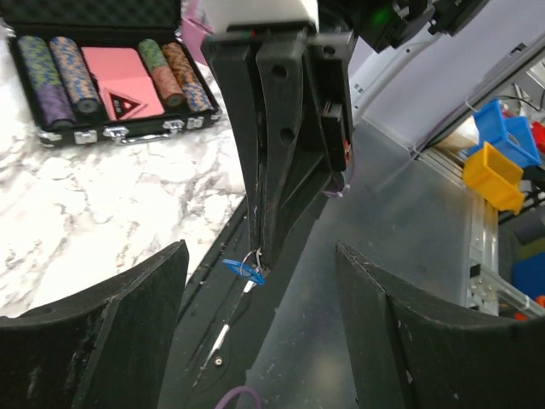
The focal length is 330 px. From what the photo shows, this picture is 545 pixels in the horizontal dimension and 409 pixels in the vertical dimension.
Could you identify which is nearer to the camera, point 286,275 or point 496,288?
point 286,275

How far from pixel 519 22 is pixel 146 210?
77.5 centimetres

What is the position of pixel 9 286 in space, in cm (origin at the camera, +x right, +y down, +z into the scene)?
(-32.6, 9.6, 40.5)

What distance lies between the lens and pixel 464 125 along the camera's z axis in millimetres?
930

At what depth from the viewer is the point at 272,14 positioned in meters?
0.163

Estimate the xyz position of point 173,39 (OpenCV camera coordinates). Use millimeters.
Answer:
(-207, -344, 674)

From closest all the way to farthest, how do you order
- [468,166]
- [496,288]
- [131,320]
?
[131,320], [496,288], [468,166]

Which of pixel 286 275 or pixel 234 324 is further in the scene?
pixel 286 275

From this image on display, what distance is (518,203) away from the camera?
2.975 feet

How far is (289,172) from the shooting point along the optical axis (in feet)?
0.674

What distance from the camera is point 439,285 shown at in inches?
28.03

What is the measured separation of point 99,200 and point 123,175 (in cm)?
5.8

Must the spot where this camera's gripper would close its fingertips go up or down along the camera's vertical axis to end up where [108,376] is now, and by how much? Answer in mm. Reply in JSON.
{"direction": "down", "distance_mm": 22}

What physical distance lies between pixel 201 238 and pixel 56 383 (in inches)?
19.02

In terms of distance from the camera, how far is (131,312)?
0.304ft

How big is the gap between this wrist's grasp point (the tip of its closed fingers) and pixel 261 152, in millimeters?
65

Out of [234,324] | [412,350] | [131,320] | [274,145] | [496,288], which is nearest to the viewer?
[412,350]

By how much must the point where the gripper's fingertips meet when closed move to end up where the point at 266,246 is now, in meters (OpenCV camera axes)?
(0.001, 0.004, 0.049)

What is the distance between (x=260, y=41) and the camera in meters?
0.162

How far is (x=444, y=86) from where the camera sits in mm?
770

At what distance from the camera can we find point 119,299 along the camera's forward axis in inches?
3.37

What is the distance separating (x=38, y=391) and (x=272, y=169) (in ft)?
0.470

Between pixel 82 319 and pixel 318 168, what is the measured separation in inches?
7.02

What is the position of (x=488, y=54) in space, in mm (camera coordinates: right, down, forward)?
(451, -324, 695)

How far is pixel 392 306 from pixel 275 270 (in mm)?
491

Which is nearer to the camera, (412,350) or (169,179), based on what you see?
(412,350)

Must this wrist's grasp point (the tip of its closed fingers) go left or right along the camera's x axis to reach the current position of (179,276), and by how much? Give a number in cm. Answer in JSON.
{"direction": "left", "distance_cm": 3.3}
